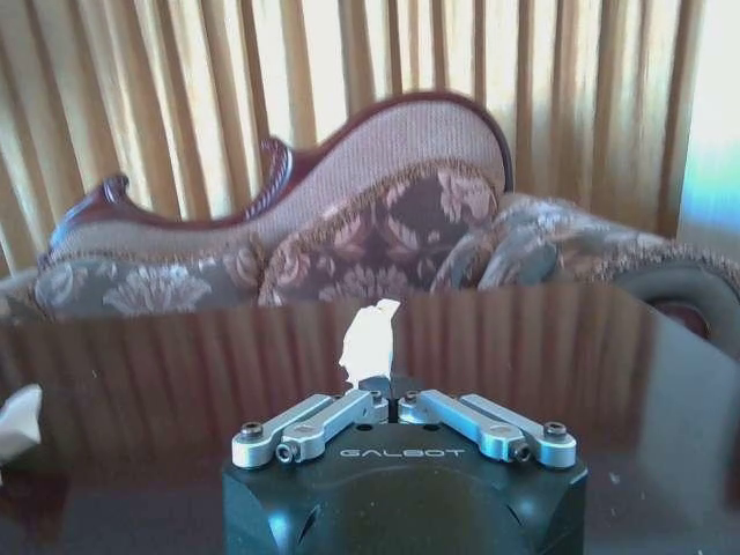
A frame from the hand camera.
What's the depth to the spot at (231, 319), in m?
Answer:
0.432
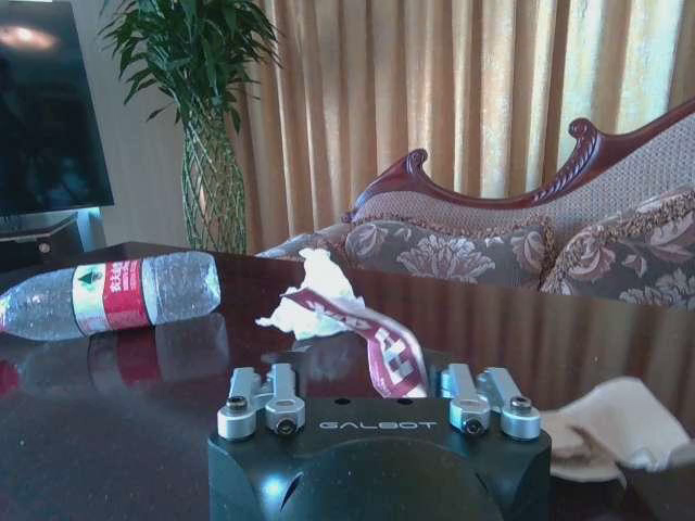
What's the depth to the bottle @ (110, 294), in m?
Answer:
0.360
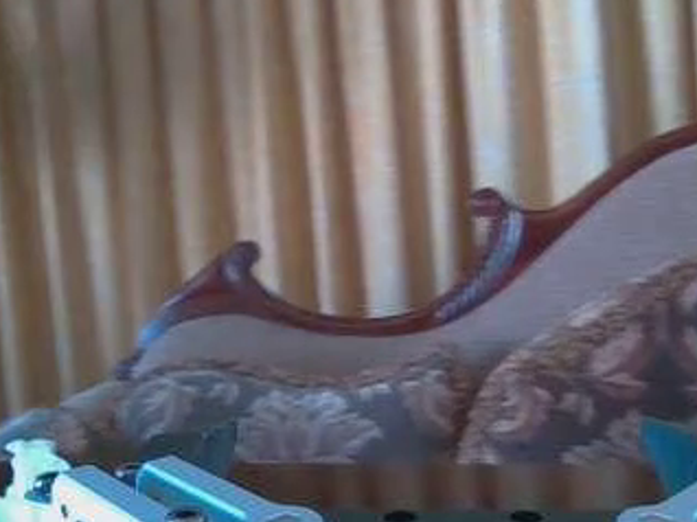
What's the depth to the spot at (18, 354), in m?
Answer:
2.763
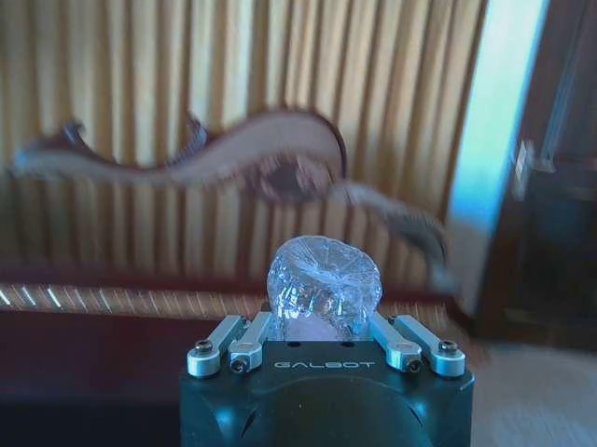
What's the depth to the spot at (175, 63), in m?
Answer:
2.228
